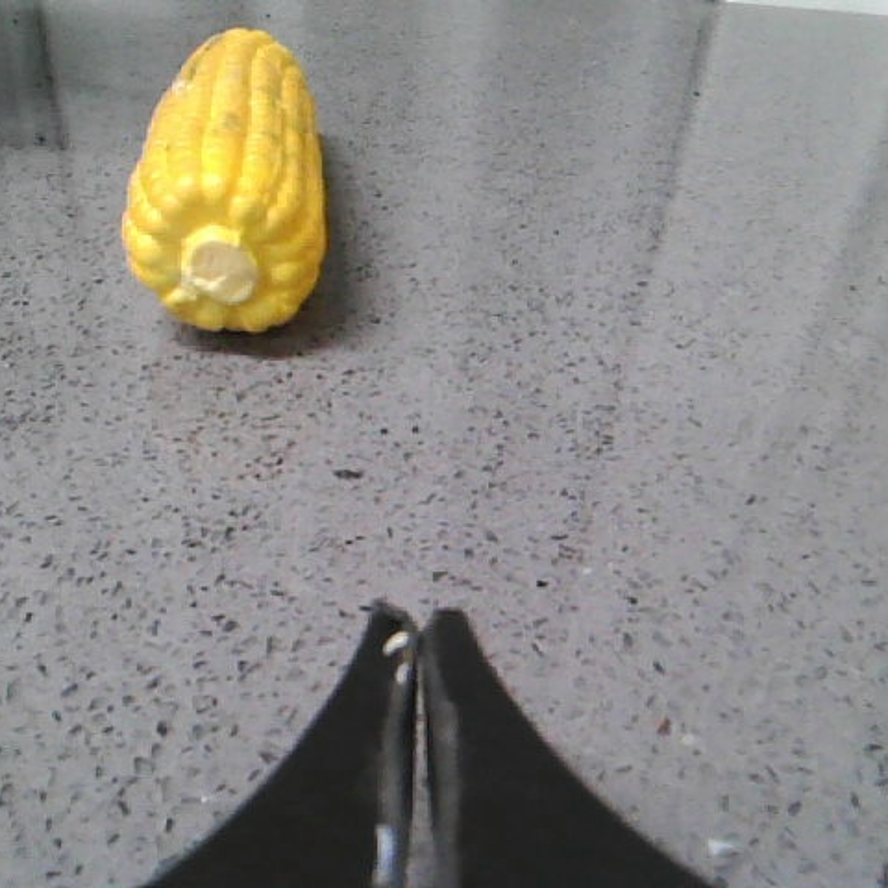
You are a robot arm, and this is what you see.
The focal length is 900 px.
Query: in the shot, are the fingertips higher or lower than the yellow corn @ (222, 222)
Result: lower
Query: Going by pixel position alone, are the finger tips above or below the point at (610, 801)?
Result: above
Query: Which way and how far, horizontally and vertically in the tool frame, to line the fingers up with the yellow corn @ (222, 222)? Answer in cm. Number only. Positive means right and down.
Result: [-4.6, -4.1]
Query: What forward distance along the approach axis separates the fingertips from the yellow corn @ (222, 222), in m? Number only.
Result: 0.116
